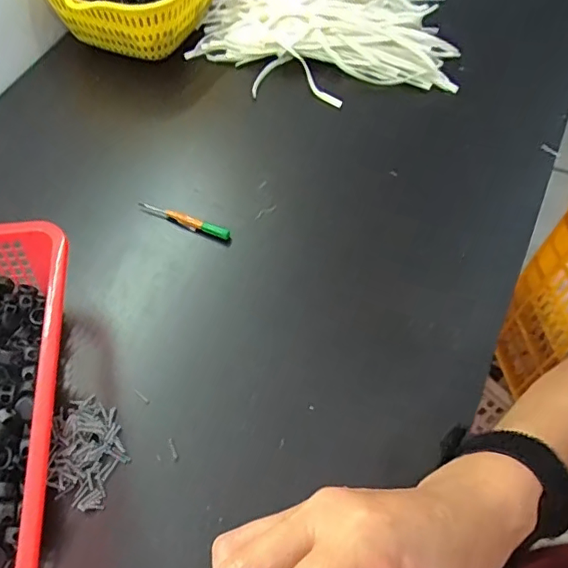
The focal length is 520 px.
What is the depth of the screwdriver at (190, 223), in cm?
49.5
